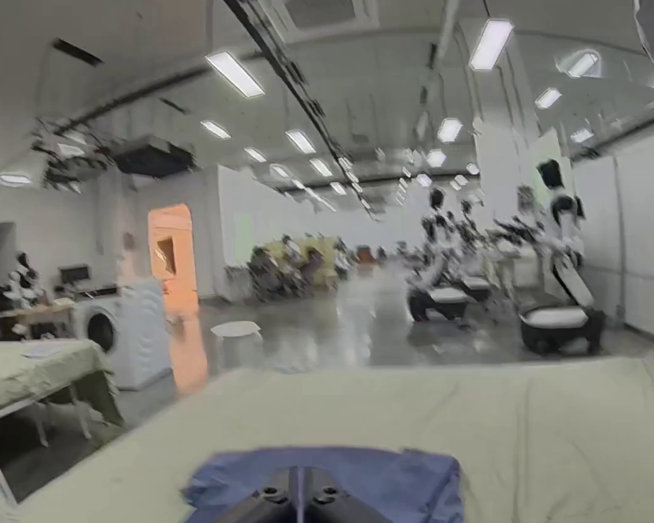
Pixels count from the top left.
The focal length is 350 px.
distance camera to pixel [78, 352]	1.41 m
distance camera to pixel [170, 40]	5.39 m
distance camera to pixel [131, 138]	7.44 m
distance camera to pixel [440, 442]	0.65 m
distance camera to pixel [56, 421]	1.66 m
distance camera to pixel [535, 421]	0.67 m
